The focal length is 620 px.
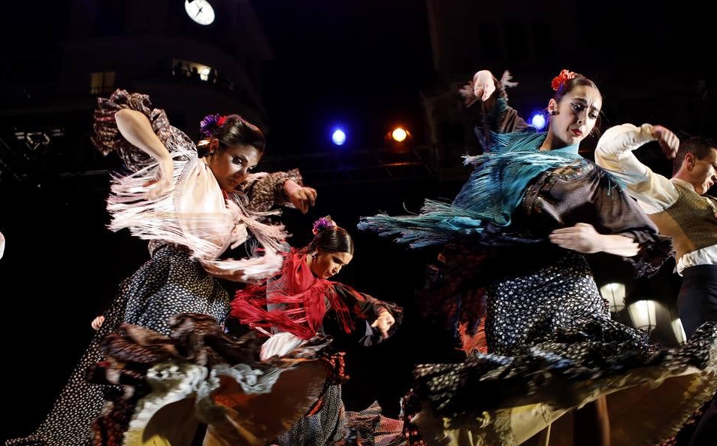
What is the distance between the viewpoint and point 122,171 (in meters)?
4.48

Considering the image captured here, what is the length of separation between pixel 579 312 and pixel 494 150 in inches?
30.8

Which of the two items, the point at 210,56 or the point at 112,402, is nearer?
the point at 112,402

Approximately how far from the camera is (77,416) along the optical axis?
7.99 ft

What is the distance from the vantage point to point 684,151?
3354mm

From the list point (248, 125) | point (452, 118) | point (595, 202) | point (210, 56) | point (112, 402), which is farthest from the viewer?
point (210, 56)

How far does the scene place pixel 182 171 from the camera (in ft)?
9.23

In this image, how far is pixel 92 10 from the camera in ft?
48.4

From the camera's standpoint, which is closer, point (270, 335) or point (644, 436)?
point (644, 436)

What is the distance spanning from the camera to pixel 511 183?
7.88 ft

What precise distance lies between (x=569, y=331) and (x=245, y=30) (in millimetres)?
15726

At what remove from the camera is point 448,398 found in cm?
194

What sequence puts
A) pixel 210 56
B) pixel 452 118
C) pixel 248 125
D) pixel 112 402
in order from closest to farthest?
pixel 112 402 < pixel 248 125 < pixel 452 118 < pixel 210 56

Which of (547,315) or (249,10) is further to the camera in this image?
(249,10)

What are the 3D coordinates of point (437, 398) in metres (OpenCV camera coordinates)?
(0.25, 0.56, 1.96)

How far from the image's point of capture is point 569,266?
7.40ft

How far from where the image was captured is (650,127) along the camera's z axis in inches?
111

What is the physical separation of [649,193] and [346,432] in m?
2.03

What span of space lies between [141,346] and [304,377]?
2.13 feet

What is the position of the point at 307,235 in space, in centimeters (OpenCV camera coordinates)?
(-54, 14, 661)

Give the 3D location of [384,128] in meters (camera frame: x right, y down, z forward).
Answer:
(0.34, -1.23, 8.36)

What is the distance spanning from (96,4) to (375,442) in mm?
14431

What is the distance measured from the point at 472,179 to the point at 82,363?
1.87 meters
